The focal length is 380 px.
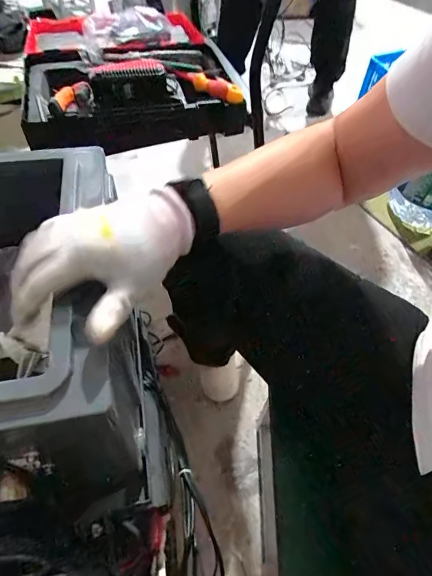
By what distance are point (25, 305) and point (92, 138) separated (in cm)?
44.7

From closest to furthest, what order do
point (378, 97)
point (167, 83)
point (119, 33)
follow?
point (378, 97)
point (167, 83)
point (119, 33)

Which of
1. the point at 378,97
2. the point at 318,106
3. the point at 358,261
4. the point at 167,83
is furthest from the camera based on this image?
the point at 318,106

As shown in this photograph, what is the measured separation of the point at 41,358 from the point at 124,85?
47.6 centimetres

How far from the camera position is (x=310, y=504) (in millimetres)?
455

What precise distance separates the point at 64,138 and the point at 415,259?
1015 millimetres

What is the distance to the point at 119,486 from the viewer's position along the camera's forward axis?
406mm

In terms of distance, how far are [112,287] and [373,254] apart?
1.007 metres

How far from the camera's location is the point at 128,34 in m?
0.740

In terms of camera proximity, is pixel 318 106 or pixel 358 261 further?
pixel 318 106

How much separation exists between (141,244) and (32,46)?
90.7 cm

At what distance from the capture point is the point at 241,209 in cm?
33.5

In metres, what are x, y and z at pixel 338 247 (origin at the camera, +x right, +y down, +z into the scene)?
(0.361, -0.121, 1.116)

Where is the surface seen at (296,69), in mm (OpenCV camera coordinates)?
(380, -1035, 1786)

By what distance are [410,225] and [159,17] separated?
92.6 cm

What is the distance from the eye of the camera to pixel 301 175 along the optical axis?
1.140 feet

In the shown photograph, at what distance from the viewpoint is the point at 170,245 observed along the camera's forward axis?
0.304 meters

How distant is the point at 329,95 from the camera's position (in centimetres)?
164.2

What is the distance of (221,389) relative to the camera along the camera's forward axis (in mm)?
854

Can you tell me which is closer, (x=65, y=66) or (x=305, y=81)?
(x=65, y=66)

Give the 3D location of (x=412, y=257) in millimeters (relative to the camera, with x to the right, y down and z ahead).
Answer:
(599, -94, 1147)

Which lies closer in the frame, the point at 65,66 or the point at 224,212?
the point at 224,212

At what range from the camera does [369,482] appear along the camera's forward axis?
1.450 feet
